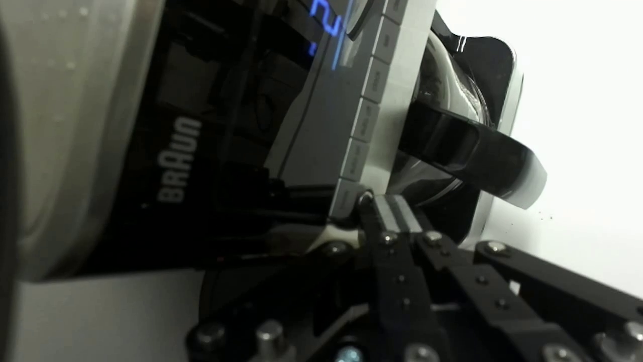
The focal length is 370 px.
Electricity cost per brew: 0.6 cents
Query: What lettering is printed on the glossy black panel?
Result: The word BRAUN
Query: The surface at <394, 90> is how far from the surface at <440, 163>?
Result: approx. 0.061 meters
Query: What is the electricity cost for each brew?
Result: The electricity cost per brew is 0.6 cents.
Query: Determine the distance from the point at <346, 198> to the surface at <253, 71>.
Result: approx. 0.070 meters
Query: Which sits closer to the camera, the surface at <605, 105> or the surface at <96, 107>, in this frame?
Result: the surface at <96, 107>
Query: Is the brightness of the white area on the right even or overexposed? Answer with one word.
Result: Overexposed
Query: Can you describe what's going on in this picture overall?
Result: A dark gripper reaches in from the bottom of the view toward a row of buttons on a Braun appliance with a glossy black front and a lit blue display. Beside the buttons is a clear container with a black handle, and the surface around it is white.
Query: Tell me the distance from the camera to the point at <346, 198>.
Result: approx. 0.159 meters
